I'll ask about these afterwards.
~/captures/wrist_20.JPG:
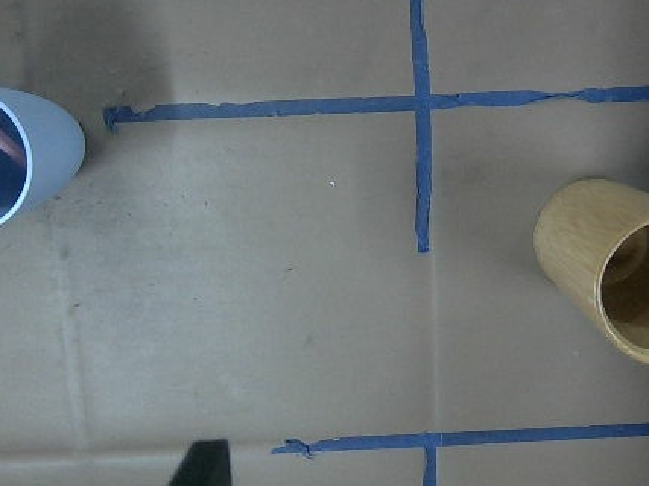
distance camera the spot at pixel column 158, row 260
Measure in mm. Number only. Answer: 491
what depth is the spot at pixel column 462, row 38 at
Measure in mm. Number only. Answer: 441
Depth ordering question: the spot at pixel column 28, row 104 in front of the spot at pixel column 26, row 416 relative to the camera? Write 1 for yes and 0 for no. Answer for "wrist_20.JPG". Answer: 1
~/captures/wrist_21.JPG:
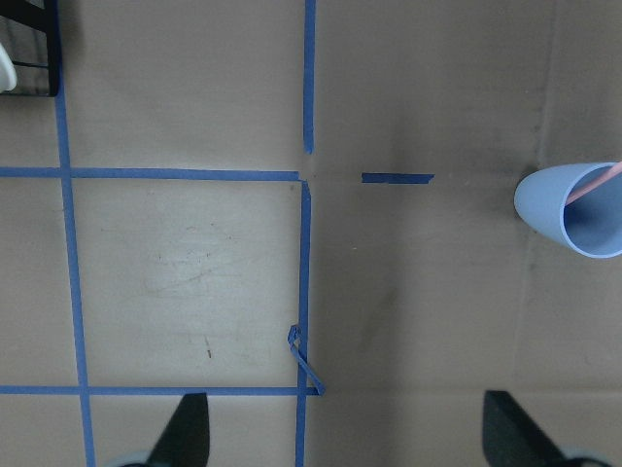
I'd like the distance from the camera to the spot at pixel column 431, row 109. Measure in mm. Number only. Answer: 445
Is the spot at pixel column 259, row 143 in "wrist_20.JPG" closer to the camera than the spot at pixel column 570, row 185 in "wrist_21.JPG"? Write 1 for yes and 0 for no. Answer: 0
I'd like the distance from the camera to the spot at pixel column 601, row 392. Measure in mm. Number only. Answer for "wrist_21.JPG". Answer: 516
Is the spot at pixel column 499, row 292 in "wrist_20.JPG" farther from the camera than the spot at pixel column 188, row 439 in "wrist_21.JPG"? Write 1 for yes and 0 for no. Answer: 1
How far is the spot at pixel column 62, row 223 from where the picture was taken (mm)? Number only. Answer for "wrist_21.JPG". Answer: 456
